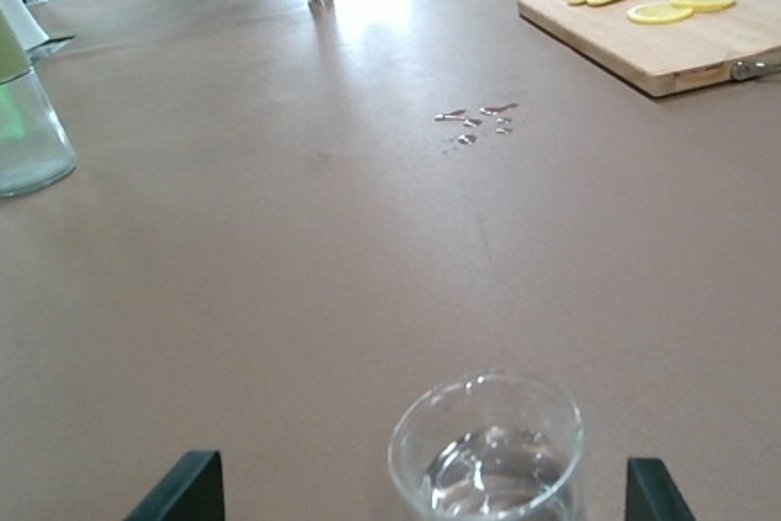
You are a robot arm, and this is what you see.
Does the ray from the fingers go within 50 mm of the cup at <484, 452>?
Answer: yes
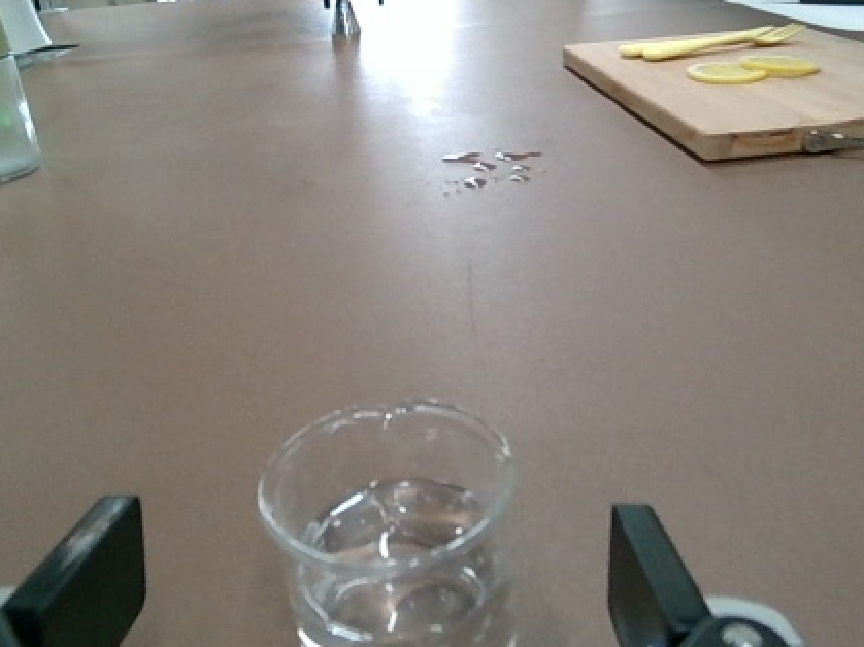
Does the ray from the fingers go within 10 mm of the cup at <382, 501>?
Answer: no
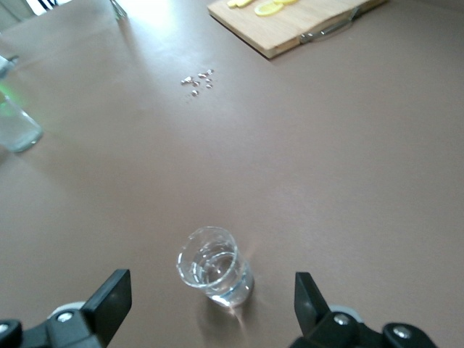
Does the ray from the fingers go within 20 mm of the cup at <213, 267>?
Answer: no
